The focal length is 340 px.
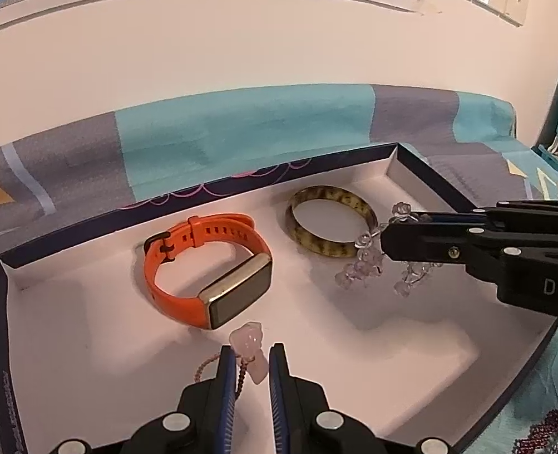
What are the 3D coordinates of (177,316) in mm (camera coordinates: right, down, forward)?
(-48, 42, 153)

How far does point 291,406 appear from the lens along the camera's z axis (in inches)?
3.21

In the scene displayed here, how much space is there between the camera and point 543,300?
9.0cm

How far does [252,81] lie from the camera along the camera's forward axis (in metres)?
0.28

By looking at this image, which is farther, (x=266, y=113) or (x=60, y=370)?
(x=266, y=113)

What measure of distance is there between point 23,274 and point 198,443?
0.499ft

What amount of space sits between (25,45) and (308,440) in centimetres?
27.6

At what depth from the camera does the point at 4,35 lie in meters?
0.15

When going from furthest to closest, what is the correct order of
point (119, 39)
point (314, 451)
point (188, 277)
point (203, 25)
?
point (203, 25) > point (119, 39) > point (188, 277) > point (314, 451)

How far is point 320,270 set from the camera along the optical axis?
0.637 feet

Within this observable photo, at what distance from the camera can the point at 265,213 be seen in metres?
0.22

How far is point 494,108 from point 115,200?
1.828 feet

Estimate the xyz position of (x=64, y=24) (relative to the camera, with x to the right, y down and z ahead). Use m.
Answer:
(-0.144, -0.149, 0.175)

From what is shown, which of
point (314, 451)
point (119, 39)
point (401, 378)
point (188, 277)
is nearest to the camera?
point (314, 451)

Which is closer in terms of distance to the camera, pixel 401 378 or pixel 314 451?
pixel 314 451

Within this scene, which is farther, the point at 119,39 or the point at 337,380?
the point at 119,39

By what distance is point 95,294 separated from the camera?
0.529 feet

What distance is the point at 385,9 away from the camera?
291 mm

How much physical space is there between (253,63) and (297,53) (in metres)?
0.04

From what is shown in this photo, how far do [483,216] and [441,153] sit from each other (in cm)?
20.1

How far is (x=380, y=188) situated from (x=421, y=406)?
0.17 metres

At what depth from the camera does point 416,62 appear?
35.5 centimetres

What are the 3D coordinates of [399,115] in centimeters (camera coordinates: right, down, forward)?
(14.0, -13.1, 36.5)
